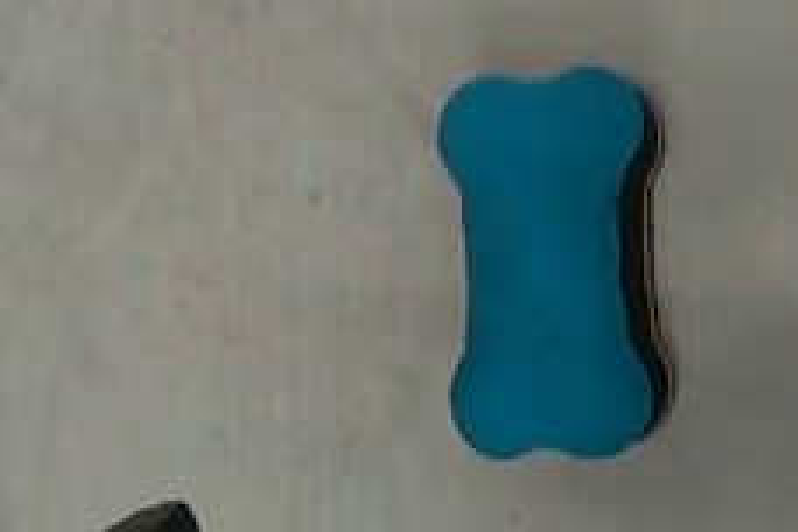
Before the grasp: does the small blue eraser fit within a 0.6 inches grip aperture? Yes or no?
no
How long is the small blue eraser in actual size, in inches?
2.7 inches
How far off is the small blue eraser from whoever took this picture, in inches?
10.0 inches
